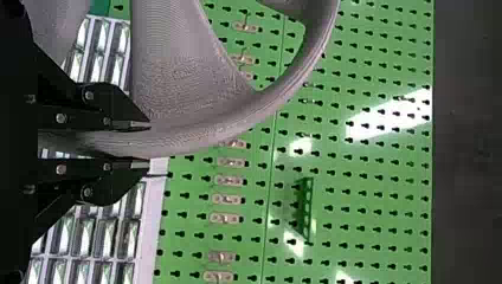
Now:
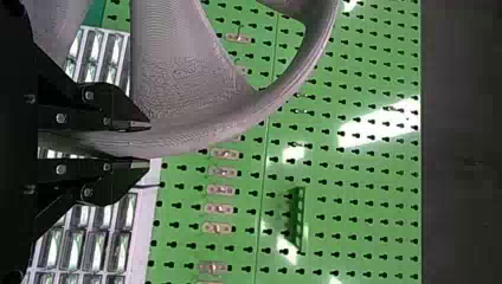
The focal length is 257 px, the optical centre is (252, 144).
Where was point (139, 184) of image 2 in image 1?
[147, 173]
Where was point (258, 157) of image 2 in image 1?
[266, 148]
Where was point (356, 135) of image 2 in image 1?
[366, 125]
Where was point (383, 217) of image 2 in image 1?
[392, 208]
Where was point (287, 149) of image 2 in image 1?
[294, 140]
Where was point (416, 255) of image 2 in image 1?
[425, 246]
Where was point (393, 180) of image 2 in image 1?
[403, 171]
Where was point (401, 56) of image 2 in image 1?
[414, 44]
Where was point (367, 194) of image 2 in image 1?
[376, 185]
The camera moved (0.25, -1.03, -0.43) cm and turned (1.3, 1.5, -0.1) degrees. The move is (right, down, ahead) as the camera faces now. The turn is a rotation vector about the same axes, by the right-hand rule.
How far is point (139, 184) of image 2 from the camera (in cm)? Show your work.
In image 1: (147, 173)
Lens distortion: small
Without the rotation = (147, 173) rotated by (-1.3, -1.5, 0.1) degrees = (139, 179)
Shift in y = 179 - 184 = -5 px, too small to triangulate
Depth by eye: about 51.8 cm
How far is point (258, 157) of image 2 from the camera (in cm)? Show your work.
In image 1: (266, 148)
Lens distortion: small
Without the rotation = (266, 148) rotated by (-1.3, -1.5, 0.1) degrees = (259, 154)
Shift in y = 154 - 157 = -3 px, too small to triangulate
Depth by eye: about 73.1 cm
